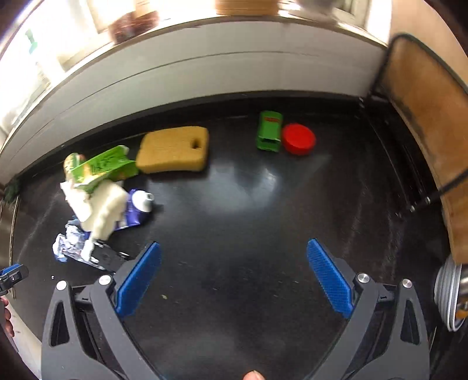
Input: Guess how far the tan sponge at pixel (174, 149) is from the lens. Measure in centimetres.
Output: 23.2 centimetres
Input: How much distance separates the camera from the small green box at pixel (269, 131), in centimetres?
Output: 24.3 centimetres
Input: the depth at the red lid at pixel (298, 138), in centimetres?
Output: 24.8 centimetres
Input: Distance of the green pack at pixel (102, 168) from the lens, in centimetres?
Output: 20.0 centimetres
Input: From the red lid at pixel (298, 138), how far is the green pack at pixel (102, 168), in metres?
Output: 0.287 metres
